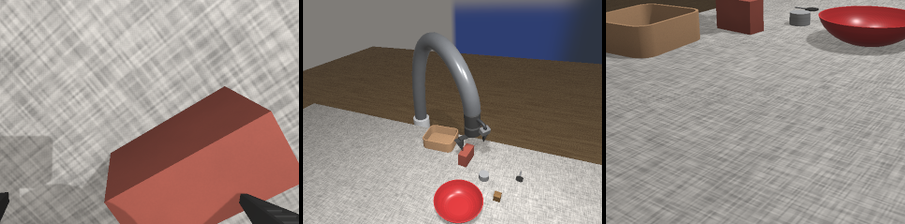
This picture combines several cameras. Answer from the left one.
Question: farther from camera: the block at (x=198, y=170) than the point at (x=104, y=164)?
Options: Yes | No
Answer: No

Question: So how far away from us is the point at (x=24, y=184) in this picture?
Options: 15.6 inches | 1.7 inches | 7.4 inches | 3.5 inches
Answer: 7.4 inches

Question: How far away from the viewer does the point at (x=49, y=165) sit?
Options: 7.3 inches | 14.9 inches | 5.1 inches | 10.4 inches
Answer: 7.3 inches

